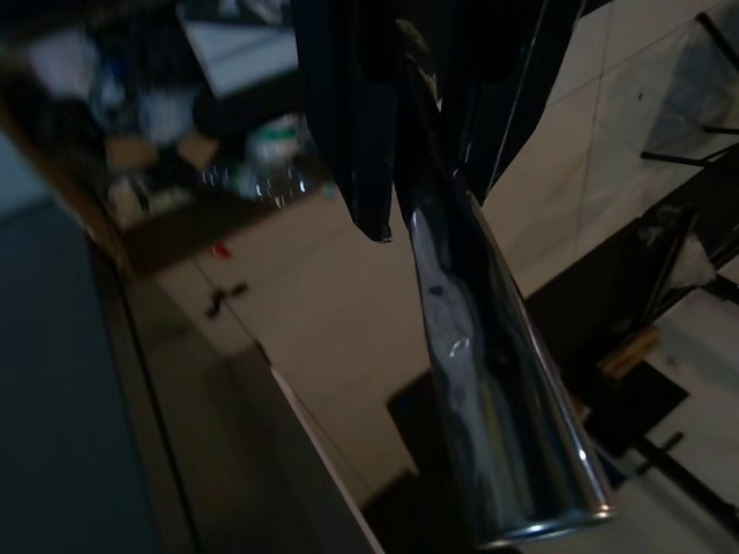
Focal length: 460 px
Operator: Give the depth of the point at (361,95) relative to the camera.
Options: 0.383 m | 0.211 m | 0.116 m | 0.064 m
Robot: 0.064 m
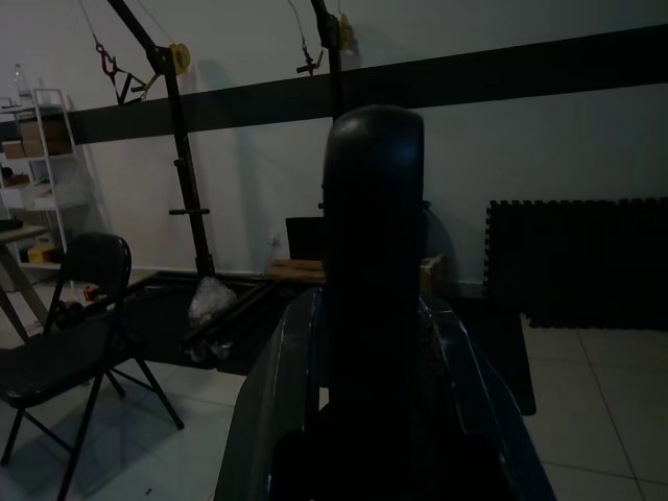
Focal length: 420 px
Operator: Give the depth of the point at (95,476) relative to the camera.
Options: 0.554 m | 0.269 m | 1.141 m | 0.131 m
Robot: 1.141 m
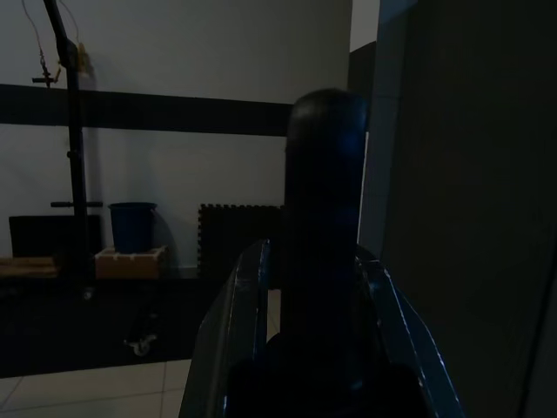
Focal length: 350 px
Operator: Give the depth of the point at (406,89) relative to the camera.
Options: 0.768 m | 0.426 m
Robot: 0.768 m
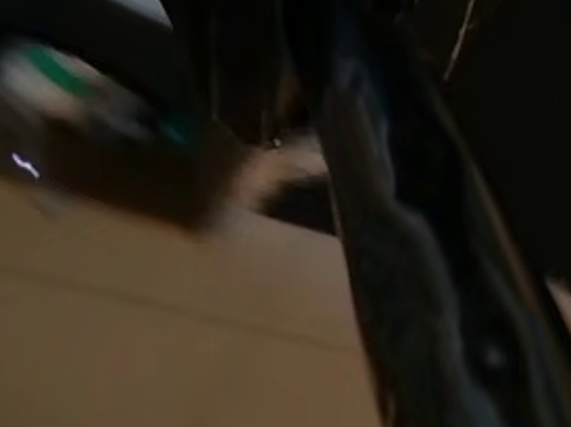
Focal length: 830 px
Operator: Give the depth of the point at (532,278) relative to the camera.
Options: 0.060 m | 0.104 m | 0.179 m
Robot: 0.060 m
